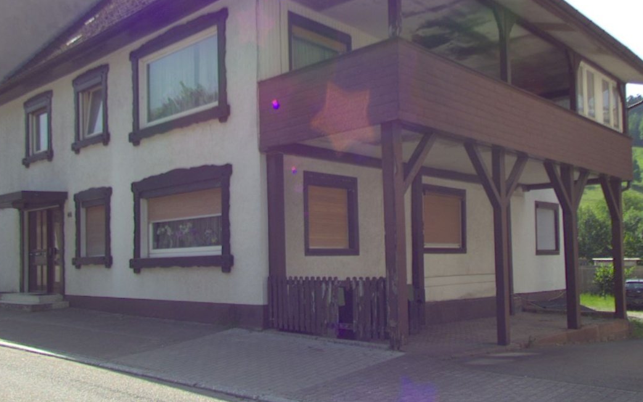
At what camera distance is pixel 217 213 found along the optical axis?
10887mm

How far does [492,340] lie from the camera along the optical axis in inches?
436

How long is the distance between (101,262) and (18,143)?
5.60m

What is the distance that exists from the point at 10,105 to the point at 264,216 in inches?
427

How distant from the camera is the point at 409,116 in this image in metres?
8.28

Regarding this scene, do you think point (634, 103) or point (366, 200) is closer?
point (366, 200)

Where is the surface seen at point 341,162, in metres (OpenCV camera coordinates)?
(0.36, -0.69, 11.37)

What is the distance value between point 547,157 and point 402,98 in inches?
191

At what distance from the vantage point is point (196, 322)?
10874 millimetres

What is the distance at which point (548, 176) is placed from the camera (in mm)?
15487

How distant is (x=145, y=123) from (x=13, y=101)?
22.0 ft

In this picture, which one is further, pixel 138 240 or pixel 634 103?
pixel 634 103

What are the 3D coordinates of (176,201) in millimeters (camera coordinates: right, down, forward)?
(-2810, 19, 11817)

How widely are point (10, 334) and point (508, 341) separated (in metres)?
8.82

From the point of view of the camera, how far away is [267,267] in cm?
990

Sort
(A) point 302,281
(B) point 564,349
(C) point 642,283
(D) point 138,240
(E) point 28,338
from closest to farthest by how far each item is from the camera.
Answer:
(A) point 302,281 → (E) point 28,338 → (B) point 564,349 → (D) point 138,240 → (C) point 642,283

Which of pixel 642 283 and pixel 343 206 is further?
pixel 642 283

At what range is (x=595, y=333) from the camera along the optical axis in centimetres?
1314

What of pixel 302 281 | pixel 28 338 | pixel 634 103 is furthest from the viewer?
pixel 634 103

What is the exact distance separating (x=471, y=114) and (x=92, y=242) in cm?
898

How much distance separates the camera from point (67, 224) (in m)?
14.6

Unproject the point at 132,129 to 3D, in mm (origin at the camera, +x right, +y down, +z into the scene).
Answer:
(-3911, -1438, 12696)

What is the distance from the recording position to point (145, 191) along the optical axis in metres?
12.2
